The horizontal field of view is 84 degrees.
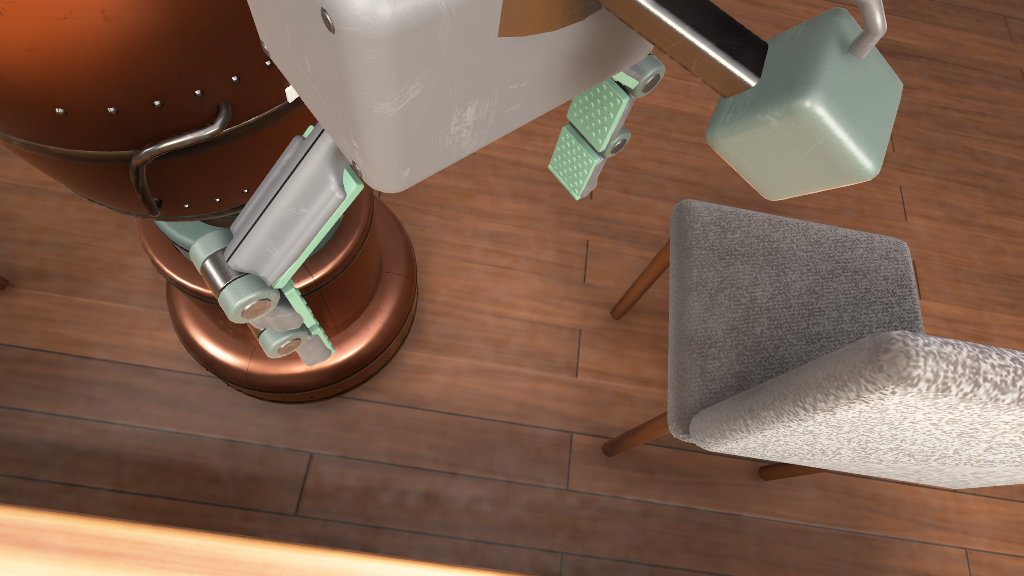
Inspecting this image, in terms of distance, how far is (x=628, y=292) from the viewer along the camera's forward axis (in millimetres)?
1326

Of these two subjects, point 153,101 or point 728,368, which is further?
point 728,368

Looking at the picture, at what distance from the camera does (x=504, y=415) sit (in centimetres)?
134.1

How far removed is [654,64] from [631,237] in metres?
1.39

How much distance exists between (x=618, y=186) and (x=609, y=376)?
563 millimetres

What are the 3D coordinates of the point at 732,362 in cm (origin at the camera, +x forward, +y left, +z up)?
(91.2, -35.2, -11.9)

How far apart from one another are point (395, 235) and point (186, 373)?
0.56 meters

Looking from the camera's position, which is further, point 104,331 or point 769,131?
point 104,331

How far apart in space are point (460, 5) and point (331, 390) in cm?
121.8

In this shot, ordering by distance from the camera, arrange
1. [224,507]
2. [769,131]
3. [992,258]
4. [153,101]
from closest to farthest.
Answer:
[769,131] < [153,101] < [224,507] < [992,258]

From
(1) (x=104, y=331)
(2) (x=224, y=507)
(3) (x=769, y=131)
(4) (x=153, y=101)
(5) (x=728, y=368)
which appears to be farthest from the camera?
(1) (x=104, y=331)

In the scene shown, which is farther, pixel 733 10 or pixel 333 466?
pixel 733 10

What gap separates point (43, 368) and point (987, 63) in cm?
303.9

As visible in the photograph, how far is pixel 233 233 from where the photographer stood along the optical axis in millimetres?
172

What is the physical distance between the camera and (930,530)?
137.0 centimetres

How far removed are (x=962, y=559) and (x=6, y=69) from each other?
6.169 feet

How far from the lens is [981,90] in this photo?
2013 millimetres

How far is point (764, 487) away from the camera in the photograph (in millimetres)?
1357

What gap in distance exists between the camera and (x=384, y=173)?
127 millimetres

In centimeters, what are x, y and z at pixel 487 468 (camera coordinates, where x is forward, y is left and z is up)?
(128.9, 5.5, -40.8)

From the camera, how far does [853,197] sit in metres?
1.74

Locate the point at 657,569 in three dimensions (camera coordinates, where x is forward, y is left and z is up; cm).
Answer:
(125.4, -32.0, -61.8)

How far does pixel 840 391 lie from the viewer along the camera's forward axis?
1.754 ft
